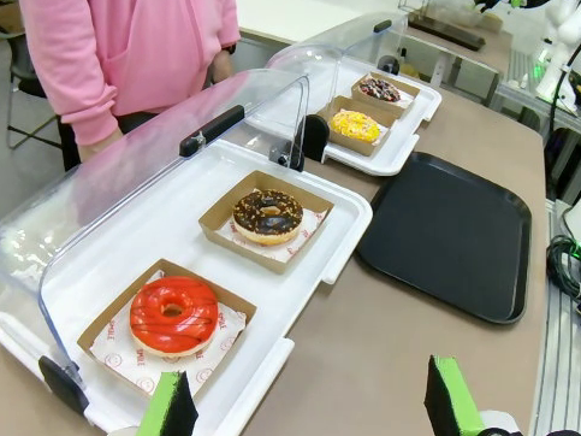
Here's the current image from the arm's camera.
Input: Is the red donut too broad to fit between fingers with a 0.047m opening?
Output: yes
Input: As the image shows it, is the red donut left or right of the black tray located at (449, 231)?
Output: left
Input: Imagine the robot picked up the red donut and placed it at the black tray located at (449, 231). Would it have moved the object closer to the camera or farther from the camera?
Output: farther
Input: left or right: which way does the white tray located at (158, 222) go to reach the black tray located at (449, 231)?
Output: right
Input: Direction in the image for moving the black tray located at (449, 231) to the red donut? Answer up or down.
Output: down
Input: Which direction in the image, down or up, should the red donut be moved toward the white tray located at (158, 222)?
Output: up
